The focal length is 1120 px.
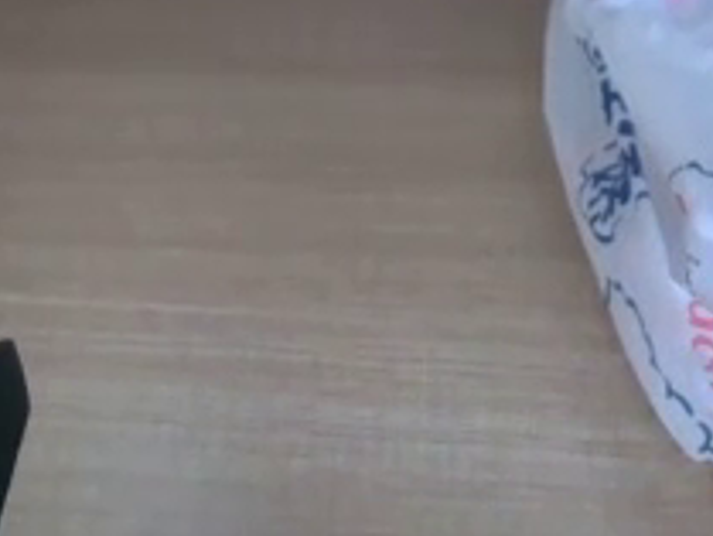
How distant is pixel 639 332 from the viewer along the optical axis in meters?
0.394

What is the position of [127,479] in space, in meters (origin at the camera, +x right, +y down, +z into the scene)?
(-0.079, 0.074, 0.384)

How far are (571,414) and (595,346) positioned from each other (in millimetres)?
33

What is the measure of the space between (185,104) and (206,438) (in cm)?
17.6

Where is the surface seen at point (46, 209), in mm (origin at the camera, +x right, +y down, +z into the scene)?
(-127, -22, 467)

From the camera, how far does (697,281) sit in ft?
1.145

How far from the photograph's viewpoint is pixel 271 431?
398 millimetres

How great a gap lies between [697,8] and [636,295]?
0.530ft

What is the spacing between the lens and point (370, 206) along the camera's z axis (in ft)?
1.545

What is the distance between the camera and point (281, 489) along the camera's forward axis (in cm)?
38.2

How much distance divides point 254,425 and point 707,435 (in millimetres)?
155

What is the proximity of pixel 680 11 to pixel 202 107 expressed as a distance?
206mm

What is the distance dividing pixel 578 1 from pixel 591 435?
7.09 inches

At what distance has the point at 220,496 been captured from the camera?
1.247 feet

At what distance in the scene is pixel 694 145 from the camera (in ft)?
1.195

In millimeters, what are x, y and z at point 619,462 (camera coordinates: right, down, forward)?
(92, 69, 391)

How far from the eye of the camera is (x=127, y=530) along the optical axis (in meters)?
0.371

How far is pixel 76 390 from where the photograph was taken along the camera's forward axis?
40.8 cm
